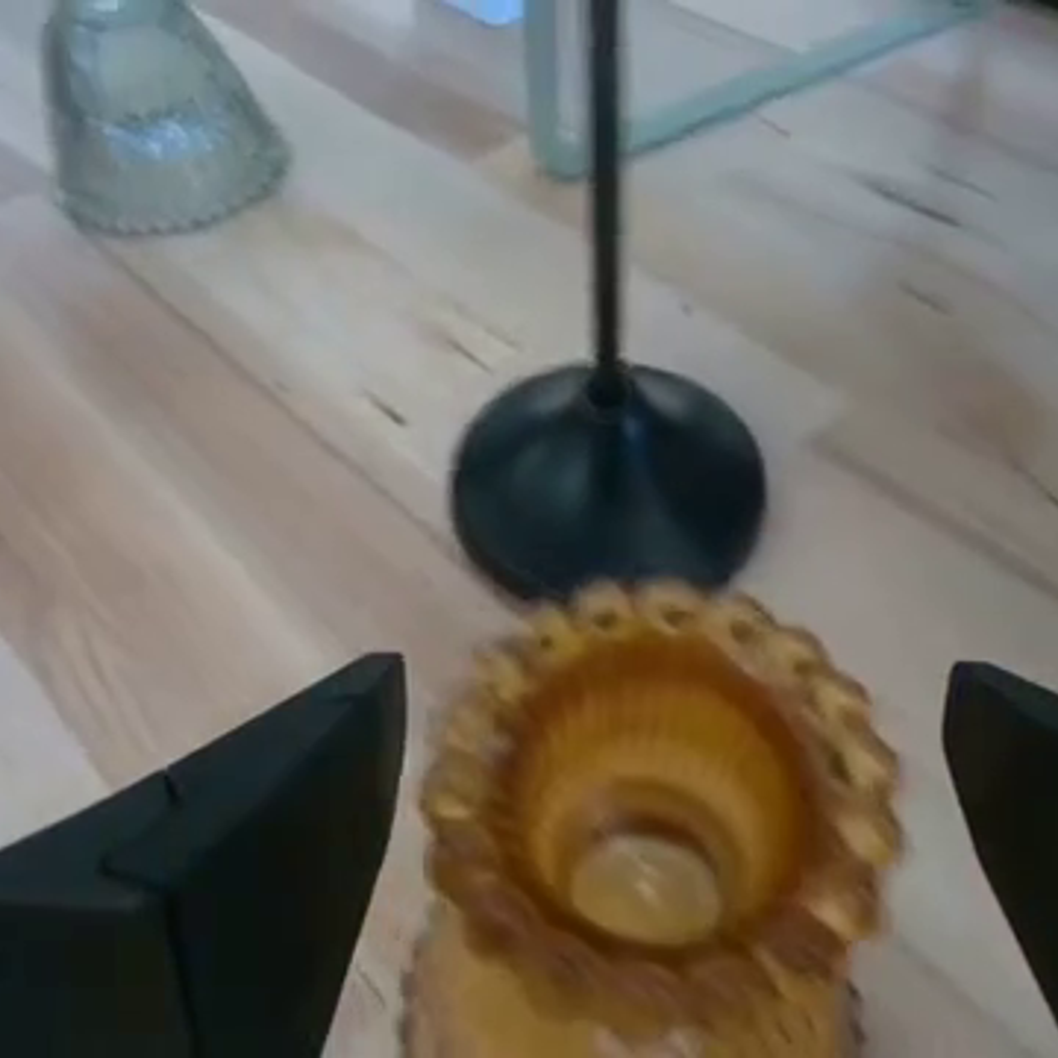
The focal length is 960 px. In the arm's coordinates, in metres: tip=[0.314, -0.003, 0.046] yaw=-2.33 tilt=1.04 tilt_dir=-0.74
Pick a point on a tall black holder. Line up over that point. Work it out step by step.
Tall black holder: at (609, 465)
Where the gripper would land: (664, 885)
Gap right in the image ~ -0.008 m
Gap up in the image ~ 0.075 m
Image right, in the arm's axes = (cos(yaw), sin(yaw)) = (cos(-2.33), sin(-2.33)) = (-0.688, -0.725)
Image up, in the arm's axes = (-sin(yaw), cos(yaw)) = (0.725, -0.688)
Move = gap right * image right + gap up * image up = -0.008 * (-0.688, -0.725) + 0.075 * (0.725, -0.688) = (0.060, -0.046) m
New position = tip + move = (0.314, -0.003) + (0.060, -0.046) = (0.374, -0.049) m
Length of the move = sqrt(0.060**2 + (-0.046)**2) = 0.076 m
Lined up to begin with (within 0.02 m)? 0.076 >= 0.02, so no
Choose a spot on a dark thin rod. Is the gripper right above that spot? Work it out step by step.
Dark thin rod: at (598, 177)
Where the gripper would land: (664, 885)
Gap right in the image ~ -0.009 m
Gap up in the image ~ 0.080 m
Image right, in the arm's axes = (cos(yaw), sin(yaw)) = (cos(-2.33), sin(-2.33)) = (-0.688, -0.725)
Image up, in the arm's axes = (-sin(yaw), cos(yaw)) = (0.725, -0.688)
Move = gap right * image right + gap up * image up = -0.009 * (-0.688, -0.725) + 0.080 * (0.725, -0.688) = (0.064, -0.049) m
New position = tip + move = (0.314, -0.003) + (0.064, -0.049) = (0.378, -0.052) m
Length of the move = sqrt(0.064**2 + (-0.049)**2) = 0.081 m
Lined up (within 0.02 m)? 0.081 >= 0.02, so no
